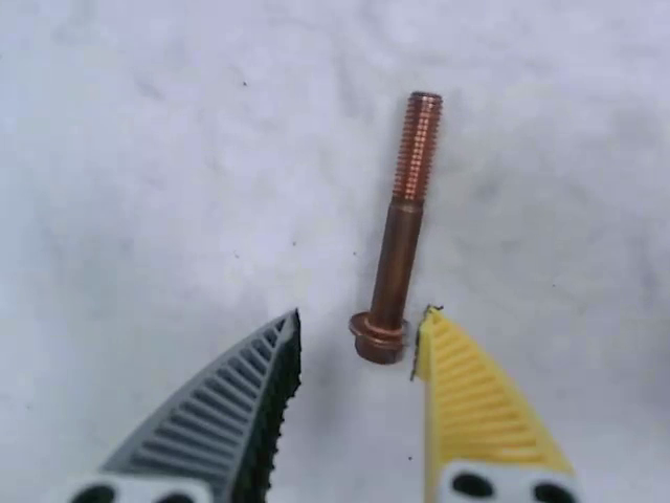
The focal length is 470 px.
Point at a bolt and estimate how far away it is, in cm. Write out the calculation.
Location: (403, 210)
Endpoints: (372, 361), (416, 93)
Size in the image = √((416 - 372)² + (361 - 93)²) = 272 px
Real size ≈ 7.1 cm
Distance from the camera = focal length × real size / size in the image = 470 × 7.1 / 272 = 12.3 cm
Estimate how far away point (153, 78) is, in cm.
11.8
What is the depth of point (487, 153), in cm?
12.0
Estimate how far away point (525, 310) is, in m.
0.134
